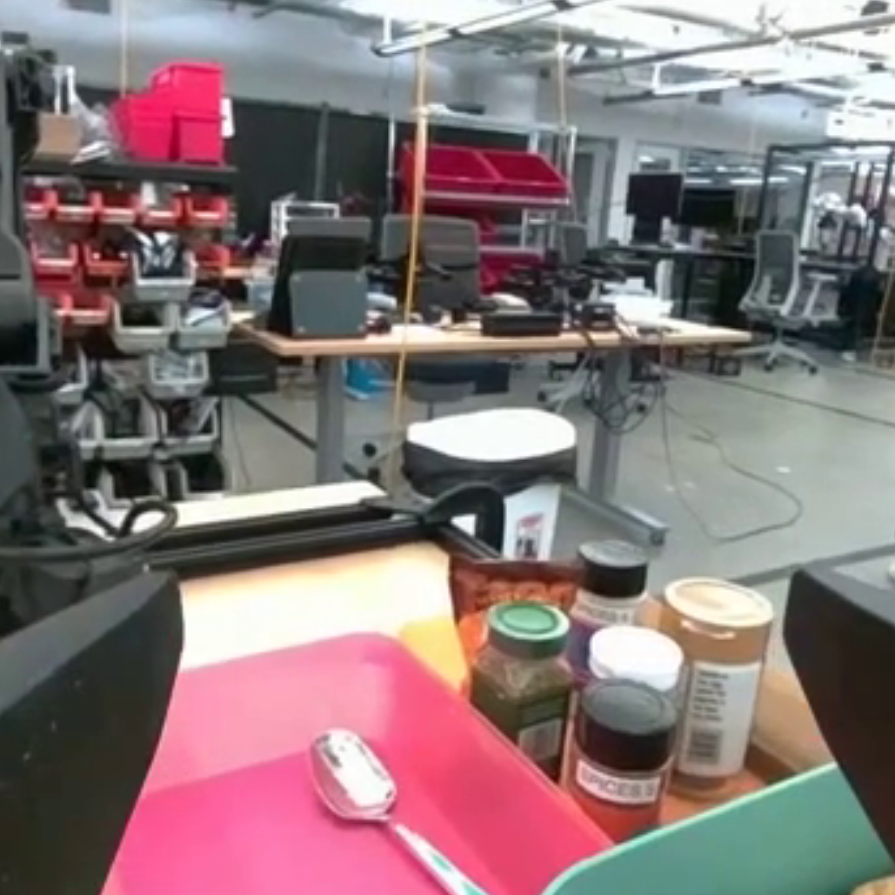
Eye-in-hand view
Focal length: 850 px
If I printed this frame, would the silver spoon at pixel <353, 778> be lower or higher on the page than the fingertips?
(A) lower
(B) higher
A
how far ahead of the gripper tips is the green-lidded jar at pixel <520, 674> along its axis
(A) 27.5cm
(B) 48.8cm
A
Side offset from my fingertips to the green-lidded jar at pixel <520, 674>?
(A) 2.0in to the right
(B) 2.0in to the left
A
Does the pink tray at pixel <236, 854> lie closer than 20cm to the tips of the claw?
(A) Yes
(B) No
B
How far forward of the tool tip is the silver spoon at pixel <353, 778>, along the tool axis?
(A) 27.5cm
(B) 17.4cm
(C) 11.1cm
A
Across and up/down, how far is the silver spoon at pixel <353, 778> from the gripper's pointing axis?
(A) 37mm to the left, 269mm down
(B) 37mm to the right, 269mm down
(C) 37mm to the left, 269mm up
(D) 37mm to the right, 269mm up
A
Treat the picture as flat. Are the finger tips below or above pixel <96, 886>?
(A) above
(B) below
A
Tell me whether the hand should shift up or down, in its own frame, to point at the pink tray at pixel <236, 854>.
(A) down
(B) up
A
